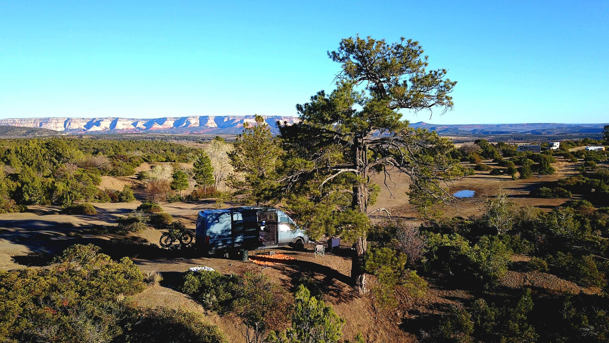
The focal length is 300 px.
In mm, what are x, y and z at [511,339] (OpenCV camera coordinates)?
(5201, 4220, 7516)

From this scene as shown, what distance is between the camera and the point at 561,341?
24.4 feet

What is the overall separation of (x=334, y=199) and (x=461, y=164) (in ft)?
176

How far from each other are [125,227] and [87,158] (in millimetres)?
39957

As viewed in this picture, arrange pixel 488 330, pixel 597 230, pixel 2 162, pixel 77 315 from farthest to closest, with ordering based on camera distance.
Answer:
pixel 2 162 > pixel 597 230 > pixel 488 330 > pixel 77 315

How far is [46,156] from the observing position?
136 feet

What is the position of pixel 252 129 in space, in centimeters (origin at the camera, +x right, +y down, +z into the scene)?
(-355, -289, 2034)

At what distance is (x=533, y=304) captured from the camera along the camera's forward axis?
887 cm

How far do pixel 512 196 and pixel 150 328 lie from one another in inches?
1319

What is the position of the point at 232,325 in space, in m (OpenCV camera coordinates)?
(-1.80, 3.83, 7.43)

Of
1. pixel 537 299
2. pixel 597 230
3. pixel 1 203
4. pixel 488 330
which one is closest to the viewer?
pixel 488 330

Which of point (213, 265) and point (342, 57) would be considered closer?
point (342, 57)

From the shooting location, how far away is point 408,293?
10.2 m

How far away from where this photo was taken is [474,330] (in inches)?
314

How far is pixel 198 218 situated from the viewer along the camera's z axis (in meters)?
12.4

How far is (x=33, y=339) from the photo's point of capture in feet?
18.5

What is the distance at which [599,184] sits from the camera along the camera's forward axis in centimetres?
2703

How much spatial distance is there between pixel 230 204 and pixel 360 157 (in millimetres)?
22796

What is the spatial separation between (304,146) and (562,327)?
8.74 meters

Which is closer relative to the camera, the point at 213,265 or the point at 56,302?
the point at 56,302

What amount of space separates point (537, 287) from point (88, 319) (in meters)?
12.7

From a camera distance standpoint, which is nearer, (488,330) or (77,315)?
(77,315)

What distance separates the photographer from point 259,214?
40.4 ft
